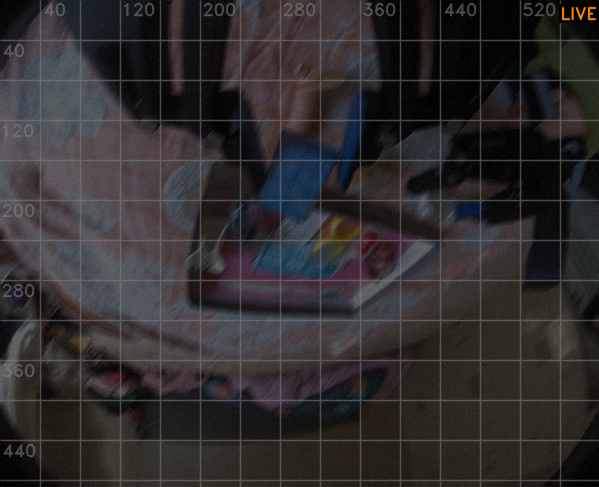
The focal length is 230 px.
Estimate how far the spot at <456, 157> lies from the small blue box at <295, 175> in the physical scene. 0.112 m
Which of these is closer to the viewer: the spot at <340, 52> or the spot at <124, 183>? the spot at <340, 52>
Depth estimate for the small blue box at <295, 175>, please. 0.110 m
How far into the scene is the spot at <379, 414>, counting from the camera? 2.076 m
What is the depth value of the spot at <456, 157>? 0.122 m
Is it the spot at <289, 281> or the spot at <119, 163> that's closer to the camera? the spot at <119, 163>
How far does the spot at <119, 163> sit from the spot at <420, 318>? 0.965 m
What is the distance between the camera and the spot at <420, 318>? 0.780 m
